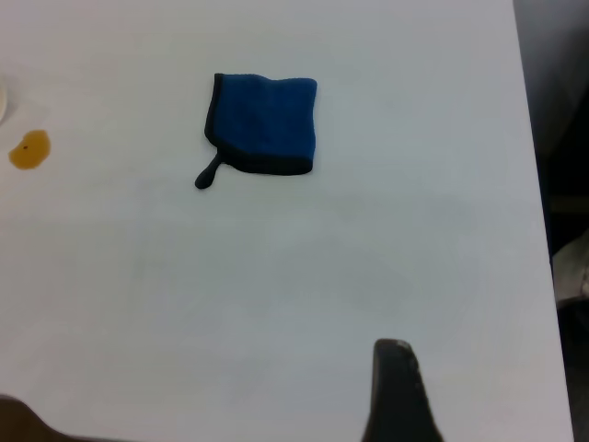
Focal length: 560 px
What's the depth to the spot at (542, 391)? (in cm)
=> 45.7
Estimate the distance between the camera and the spot at (441, 370). (in cm)
=> 46.5
Nearer to camera: the spot at (25, 61), or the spot at (312, 392)?
=> spot at (312, 392)
The spot at (156, 192) is how far from the camera? (in cm)
=> 55.1
What's the depth of the spot at (326, 61) in this frame? (in cm)
=> 63.9
The spot at (88, 133) — depth? (in cm)
=> 58.6
how far between the spot at (156, 192) and the spot at (312, 392)
(in cm)
=> 24.3
Based on this photo, what's the distance between the spot at (88, 133) and the spot at (25, 61)? (in cm)
=> 13.5
